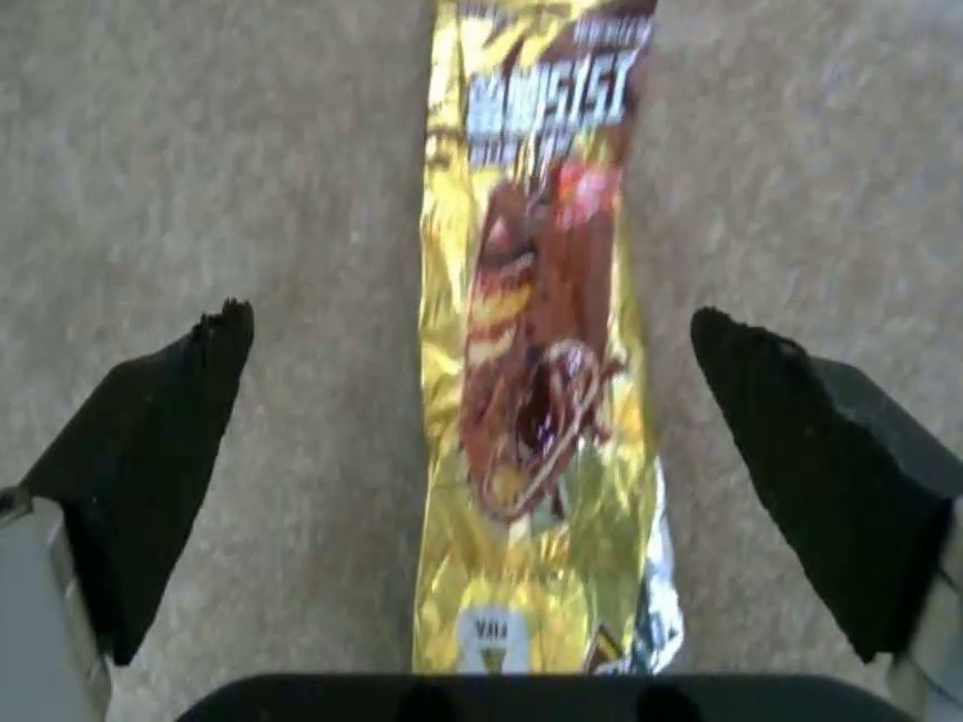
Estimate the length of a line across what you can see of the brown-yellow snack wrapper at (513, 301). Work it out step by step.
Actual span ≈ 7.0 cm
Edges: (419, 301), (637, 301)
Span in the image = 637 - 419 = 218 px
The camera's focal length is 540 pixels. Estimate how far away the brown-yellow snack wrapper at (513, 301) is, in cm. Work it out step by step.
Depth = focal length · actual span / span in the image = 540 · 7.0 / 218 = 17.3 cm
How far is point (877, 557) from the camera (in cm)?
7.7
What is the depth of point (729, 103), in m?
0.202
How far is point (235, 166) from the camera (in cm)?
20.4
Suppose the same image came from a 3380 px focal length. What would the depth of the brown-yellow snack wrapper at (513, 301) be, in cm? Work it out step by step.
Depth = focal length · actual span / span in the image = 3380 · 7.0 / 218 = 108.5 cm
